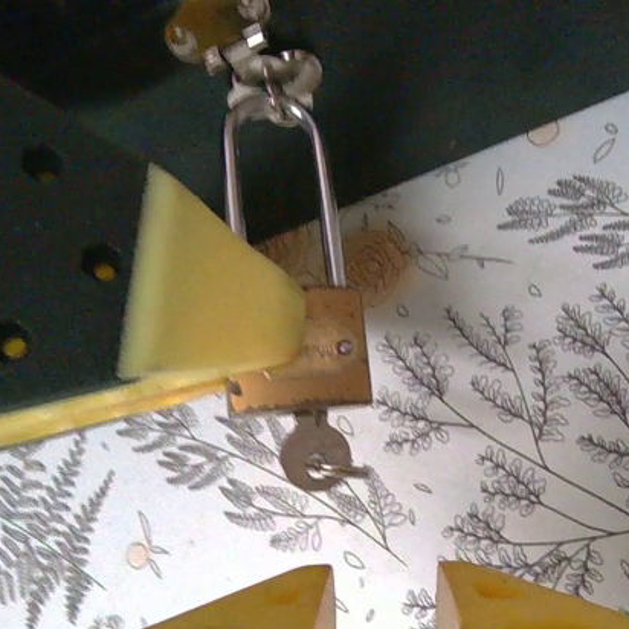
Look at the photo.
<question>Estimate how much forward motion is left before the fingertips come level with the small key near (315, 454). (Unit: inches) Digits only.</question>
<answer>1.3</answer>
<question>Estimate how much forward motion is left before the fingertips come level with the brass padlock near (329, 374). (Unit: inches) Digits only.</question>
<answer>1.5</answer>
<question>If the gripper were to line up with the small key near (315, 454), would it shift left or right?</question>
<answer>left</answer>
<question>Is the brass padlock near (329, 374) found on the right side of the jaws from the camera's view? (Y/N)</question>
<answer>N.</answer>
